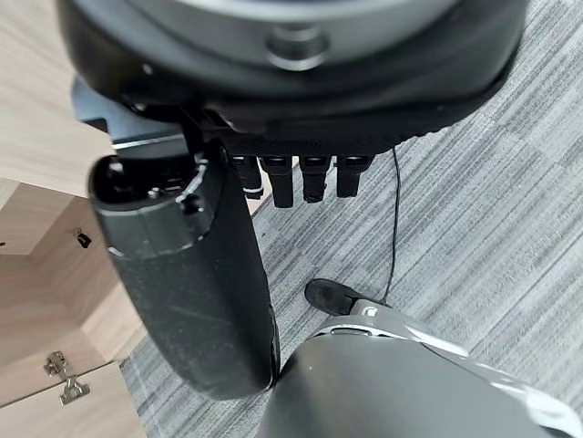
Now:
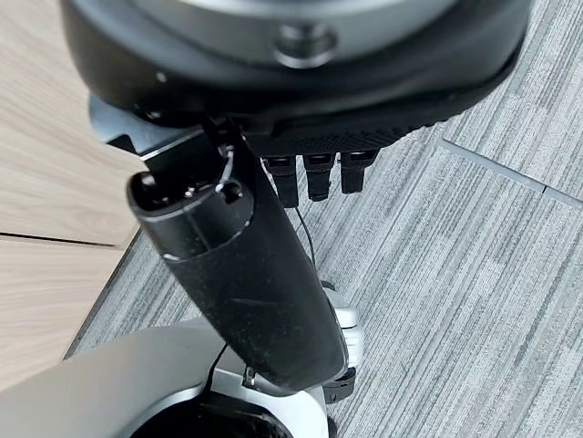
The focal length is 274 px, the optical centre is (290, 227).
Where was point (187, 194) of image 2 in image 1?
moved
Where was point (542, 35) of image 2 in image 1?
out of view
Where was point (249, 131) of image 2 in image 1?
on the gripper
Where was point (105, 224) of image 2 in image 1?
hidden
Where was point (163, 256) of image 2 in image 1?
on the gripper
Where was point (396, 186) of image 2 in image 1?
[554, 235]
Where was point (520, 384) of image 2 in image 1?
out of view
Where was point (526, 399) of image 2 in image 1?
out of view
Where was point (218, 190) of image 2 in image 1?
moved
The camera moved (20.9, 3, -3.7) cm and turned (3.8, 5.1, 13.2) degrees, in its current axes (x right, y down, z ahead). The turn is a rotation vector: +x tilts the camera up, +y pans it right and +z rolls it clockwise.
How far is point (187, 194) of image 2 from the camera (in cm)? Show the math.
In image 1: it moved, so can't triangulate
Depth by eye ~ 6.3 cm
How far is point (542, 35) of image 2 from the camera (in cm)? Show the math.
In image 1: out of view, so can't triangulate
Depth by eye ~ 58.1 cm
